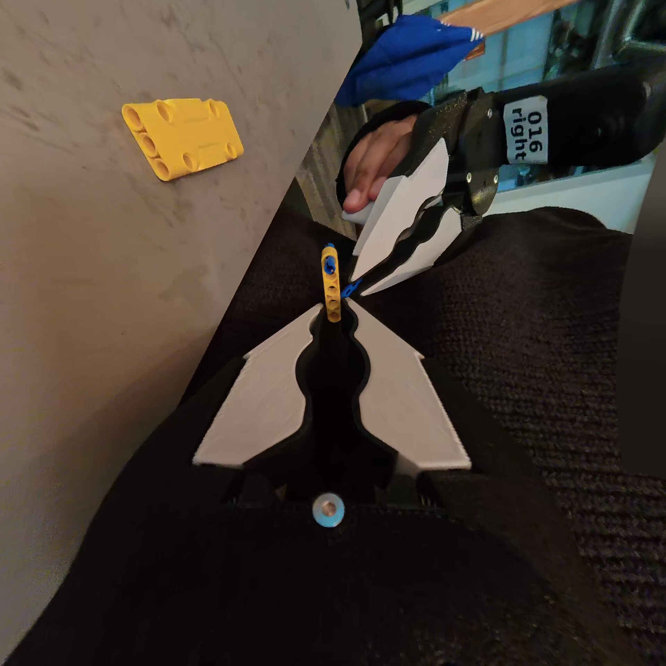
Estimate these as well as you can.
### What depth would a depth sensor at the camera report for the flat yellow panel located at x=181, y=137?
About 110 mm from the camera.

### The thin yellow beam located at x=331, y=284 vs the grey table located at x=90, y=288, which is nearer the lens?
The grey table is nearer.

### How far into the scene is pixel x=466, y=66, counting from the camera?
Looks like 4408 mm.

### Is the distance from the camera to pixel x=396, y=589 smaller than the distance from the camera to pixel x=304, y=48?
Yes.

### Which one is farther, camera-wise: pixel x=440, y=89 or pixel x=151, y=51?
Farther: pixel x=440, y=89

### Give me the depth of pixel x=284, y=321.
Its depth is about 151 mm.

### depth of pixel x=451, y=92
Its depth is about 4394 mm.

